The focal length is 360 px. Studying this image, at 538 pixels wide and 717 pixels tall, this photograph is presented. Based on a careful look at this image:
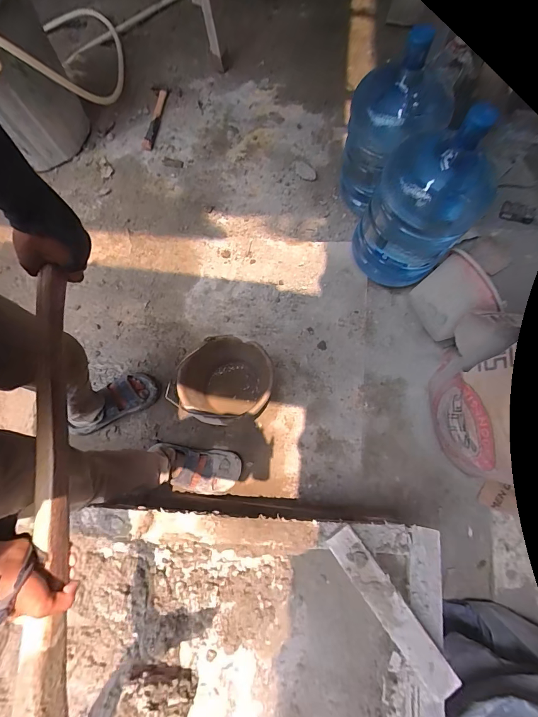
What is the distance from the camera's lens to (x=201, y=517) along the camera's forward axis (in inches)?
26.02

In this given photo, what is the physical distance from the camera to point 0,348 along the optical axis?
0.48 m

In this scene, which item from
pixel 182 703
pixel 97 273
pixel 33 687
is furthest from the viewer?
pixel 97 273

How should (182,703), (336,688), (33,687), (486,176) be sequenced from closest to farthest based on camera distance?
1. (33,687)
2. (182,703)
3. (336,688)
4. (486,176)

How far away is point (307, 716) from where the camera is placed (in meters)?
0.79

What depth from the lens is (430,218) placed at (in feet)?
2.86

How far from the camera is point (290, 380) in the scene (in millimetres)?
1100

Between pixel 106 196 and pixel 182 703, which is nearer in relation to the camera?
pixel 182 703

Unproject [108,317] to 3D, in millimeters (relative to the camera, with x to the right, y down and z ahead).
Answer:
(-537, -138, 1194)

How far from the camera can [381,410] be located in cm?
105.6

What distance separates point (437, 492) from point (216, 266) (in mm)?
979

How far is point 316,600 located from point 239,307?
839 millimetres

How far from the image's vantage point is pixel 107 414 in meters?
1.02

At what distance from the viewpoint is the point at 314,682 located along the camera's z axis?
80.4 centimetres

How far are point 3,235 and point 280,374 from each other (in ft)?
3.65

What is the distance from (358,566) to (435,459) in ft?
1.79

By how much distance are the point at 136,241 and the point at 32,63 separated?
1.793ft

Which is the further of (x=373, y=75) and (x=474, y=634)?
(x=373, y=75)

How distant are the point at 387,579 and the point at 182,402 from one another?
1.968 ft

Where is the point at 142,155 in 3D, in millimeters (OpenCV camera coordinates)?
(-491, -785, 1376)

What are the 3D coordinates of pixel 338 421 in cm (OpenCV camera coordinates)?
(20.7, 18.8, 106.0)

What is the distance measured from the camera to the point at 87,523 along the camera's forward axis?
0.67 meters
